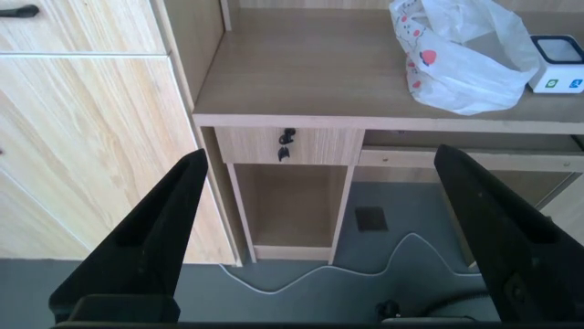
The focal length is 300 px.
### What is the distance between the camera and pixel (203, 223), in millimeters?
Approximately 830 millimeters.

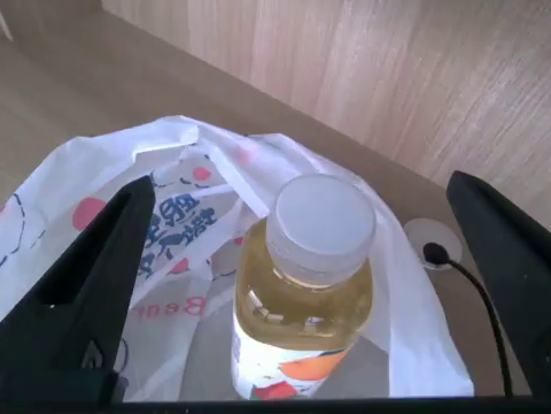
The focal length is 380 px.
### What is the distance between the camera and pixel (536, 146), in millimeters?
Approximately 338 millimeters.

